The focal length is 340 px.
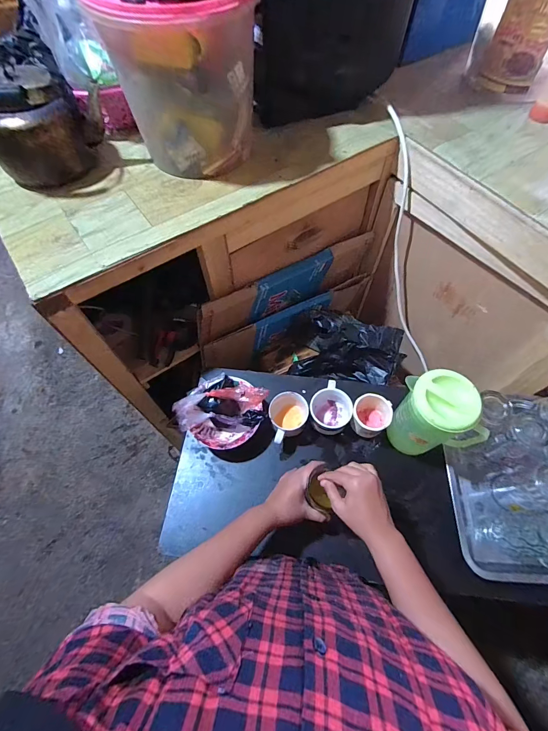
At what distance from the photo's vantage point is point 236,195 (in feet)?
2.075

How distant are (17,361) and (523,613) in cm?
246.8

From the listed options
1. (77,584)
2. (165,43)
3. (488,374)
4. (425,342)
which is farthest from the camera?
(77,584)

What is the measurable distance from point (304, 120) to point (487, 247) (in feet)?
1.591

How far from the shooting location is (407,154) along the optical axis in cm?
73.3

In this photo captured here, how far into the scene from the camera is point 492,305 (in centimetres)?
77.2

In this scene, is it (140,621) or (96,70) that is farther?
(96,70)

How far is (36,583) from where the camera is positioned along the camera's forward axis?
1.328 m

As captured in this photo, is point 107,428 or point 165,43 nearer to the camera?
point 165,43

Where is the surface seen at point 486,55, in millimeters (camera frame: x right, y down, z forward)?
(487, -708, 768)

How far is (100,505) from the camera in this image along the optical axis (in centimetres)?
143.3

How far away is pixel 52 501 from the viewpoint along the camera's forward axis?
144.8cm

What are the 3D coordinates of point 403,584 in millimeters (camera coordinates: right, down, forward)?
(167, 282, 423)

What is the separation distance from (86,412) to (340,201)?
1455 millimetres

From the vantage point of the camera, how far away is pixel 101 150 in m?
0.687

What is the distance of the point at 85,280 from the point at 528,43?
39.75 inches

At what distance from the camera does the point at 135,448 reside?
4.960ft

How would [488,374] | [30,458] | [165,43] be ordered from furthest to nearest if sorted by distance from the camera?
[30,458], [488,374], [165,43]

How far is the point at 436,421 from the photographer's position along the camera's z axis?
532 millimetres

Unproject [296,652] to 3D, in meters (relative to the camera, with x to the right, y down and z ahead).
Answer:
(0.017, 0.208, 0.240)

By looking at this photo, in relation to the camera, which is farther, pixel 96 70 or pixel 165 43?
pixel 96 70

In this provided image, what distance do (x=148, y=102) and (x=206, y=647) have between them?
28.79 inches

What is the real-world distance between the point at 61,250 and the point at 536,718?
197.4 centimetres
